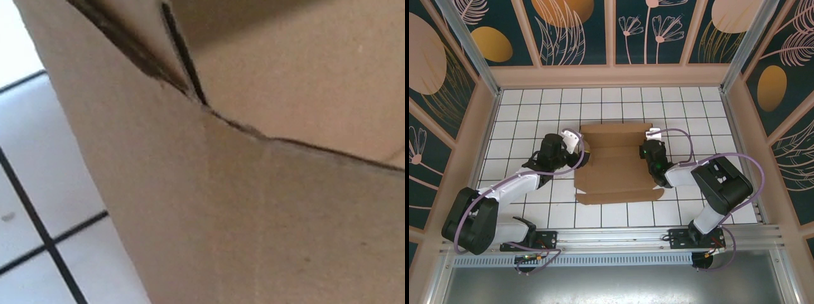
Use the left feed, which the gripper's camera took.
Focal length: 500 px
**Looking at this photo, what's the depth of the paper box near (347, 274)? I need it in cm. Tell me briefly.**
The depth is 7.1 centimetres.

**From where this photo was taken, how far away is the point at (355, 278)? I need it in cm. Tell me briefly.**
That's 7.1 centimetres.

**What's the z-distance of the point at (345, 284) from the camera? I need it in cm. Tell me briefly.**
The depth is 7.4 centimetres.

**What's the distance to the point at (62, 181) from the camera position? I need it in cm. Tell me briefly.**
About 24.6 centimetres.

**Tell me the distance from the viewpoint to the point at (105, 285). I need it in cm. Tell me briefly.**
Its depth is about 21.3 centimetres.

